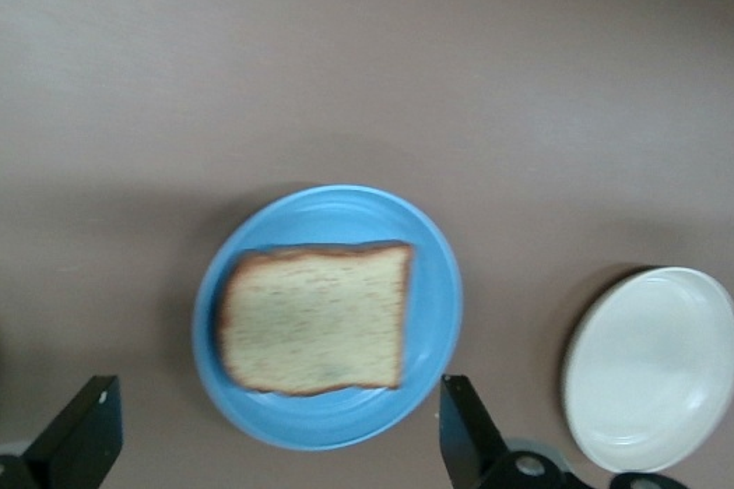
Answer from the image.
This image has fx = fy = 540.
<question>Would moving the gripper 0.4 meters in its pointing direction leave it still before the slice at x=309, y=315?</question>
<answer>No</answer>
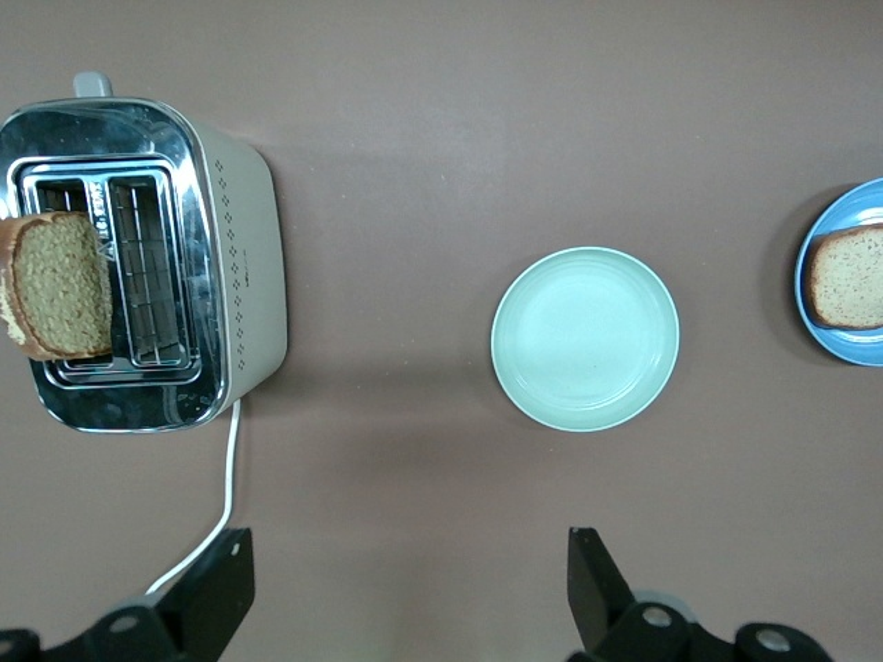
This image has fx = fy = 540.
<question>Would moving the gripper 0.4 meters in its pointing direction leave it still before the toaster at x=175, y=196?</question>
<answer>No</answer>
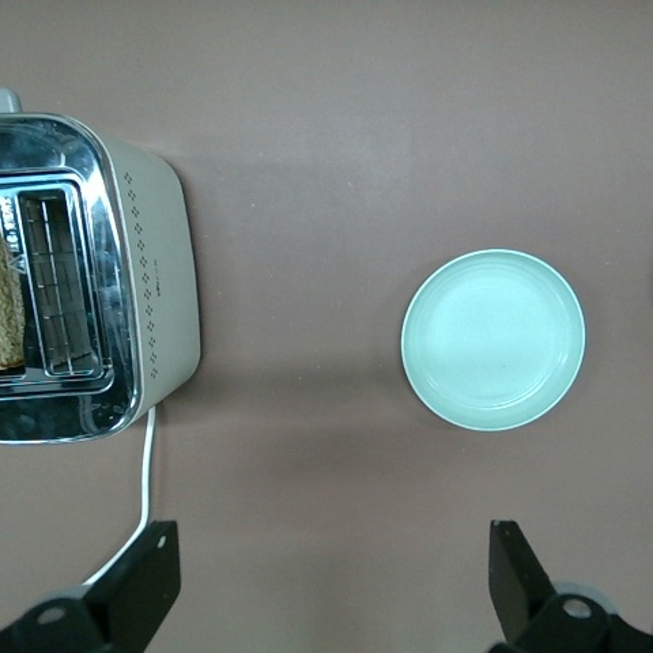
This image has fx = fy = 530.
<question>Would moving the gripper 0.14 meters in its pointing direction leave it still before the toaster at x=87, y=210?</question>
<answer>Yes</answer>
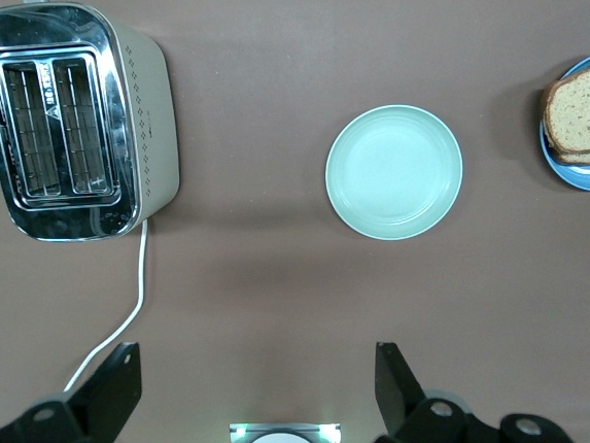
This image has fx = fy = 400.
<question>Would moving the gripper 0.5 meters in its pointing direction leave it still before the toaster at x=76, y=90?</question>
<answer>No</answer>
